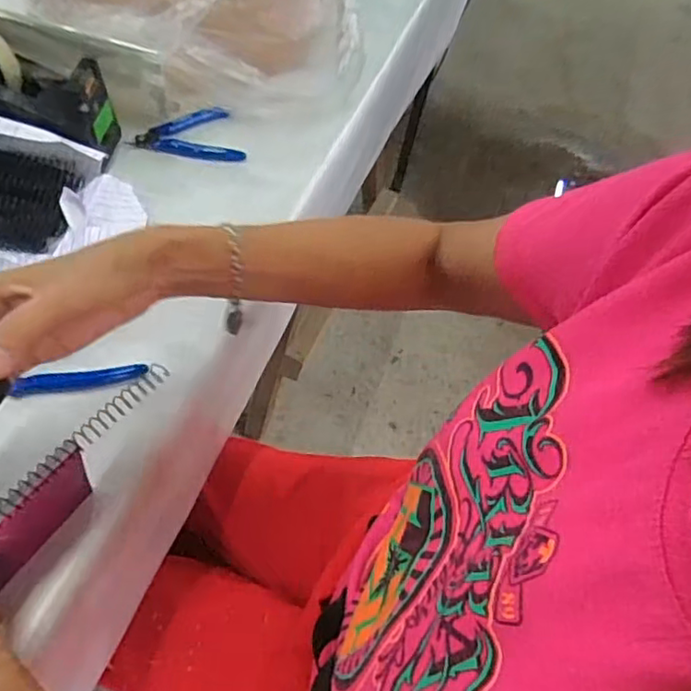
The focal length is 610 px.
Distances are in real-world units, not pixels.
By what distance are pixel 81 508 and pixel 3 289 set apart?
168 mm

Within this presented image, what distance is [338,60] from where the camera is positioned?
2.156ft

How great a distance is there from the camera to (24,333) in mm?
302

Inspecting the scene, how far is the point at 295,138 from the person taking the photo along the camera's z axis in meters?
0.68

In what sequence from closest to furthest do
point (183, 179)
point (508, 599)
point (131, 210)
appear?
point (508, 599)
point (131, 210)
point (183, 179)

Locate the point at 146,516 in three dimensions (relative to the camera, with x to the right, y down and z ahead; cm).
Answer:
(-15.9, 13.6, 48.9)

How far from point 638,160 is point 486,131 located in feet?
1.85

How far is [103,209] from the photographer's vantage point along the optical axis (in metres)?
0.55

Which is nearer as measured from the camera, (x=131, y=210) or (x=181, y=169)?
(x=131, y=210)

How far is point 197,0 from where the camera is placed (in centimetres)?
55.6

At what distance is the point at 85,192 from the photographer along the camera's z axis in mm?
559

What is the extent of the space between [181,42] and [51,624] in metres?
0.50

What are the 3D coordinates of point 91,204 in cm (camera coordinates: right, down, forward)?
(-22.5, -12.4, 54.4)

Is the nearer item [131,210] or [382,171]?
[131,210]

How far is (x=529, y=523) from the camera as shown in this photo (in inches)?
10.52

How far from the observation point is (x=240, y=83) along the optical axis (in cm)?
63.5

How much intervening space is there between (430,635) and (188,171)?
506mm

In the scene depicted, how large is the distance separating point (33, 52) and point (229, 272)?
1.150 ft

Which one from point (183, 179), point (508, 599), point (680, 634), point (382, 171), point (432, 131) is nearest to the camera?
point (680, 634)

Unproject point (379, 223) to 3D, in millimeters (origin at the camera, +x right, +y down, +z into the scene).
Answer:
(24, -87, 438)

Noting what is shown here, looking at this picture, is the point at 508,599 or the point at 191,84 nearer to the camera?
the point at 508,599

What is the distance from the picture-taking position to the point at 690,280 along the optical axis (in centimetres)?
25.6

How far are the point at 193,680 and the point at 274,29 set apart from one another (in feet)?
1.96
